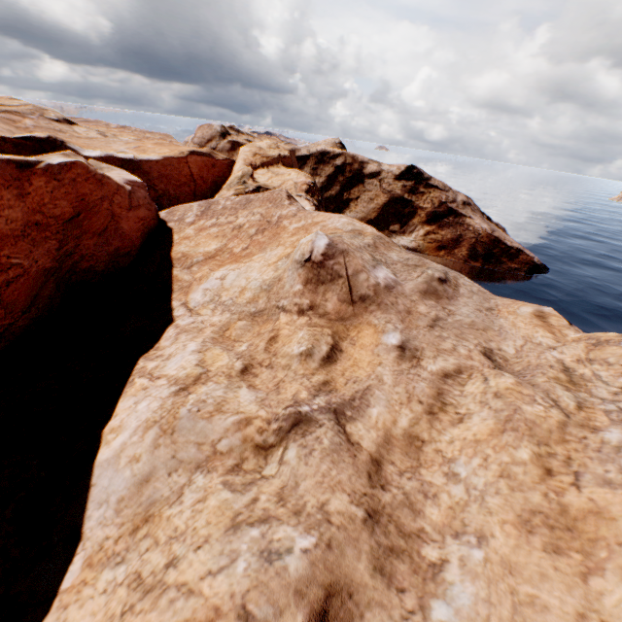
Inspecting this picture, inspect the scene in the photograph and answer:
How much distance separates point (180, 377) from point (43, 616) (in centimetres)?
599

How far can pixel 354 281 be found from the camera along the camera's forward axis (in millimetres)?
12695

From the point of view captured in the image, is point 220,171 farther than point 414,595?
Yes

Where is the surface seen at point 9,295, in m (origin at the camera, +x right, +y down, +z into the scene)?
(-11.39, -0.57, 11.73)

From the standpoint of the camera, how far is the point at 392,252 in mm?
15297

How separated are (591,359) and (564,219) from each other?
291 feet

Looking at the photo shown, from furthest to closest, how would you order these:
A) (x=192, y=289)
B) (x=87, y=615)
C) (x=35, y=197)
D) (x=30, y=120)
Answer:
(x=30, y=120), (x=192, y=289), (x=35, y=197), (x=87, y=615)

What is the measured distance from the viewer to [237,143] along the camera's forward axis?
45125 mm

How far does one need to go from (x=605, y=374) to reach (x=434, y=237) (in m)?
33.2

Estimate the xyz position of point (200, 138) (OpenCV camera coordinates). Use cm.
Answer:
(-1679, -2626, 4734)

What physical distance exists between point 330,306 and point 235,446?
629 centimetres

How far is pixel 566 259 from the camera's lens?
152 feet

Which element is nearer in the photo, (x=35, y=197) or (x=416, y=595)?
(x=416, y=595)

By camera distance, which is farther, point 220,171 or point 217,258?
point 220,171

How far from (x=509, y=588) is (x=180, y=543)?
21.3 feet

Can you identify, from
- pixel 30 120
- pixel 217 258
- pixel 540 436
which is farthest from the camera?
pixel 30 120

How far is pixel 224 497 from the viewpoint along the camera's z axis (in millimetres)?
7316

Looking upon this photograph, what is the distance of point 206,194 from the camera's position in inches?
1296

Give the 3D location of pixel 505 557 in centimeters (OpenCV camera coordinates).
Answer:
(388, 490, 619)

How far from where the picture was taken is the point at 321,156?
43312 millimetres

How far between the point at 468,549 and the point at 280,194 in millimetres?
19434

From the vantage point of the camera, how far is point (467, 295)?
13.6 meters

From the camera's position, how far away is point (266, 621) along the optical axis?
5137 mm
